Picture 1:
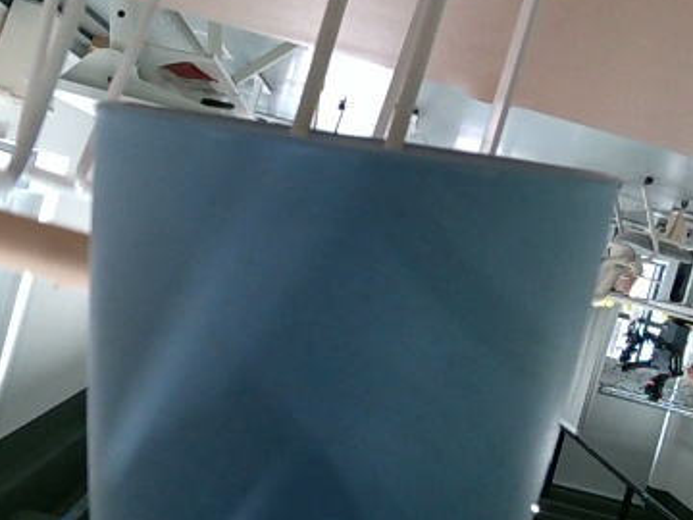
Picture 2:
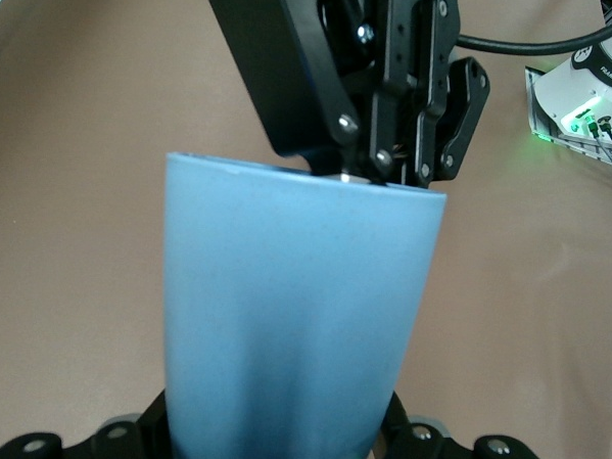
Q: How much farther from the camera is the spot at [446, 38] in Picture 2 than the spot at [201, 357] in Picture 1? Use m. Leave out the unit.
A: 0.033
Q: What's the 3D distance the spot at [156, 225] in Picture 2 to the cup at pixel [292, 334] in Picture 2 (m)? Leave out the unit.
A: 0.466
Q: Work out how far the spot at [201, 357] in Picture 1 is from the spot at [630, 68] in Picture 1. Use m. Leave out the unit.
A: 0.417
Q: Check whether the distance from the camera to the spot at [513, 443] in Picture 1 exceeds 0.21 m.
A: nope
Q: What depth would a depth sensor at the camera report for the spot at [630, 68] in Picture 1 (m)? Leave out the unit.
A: 0.445
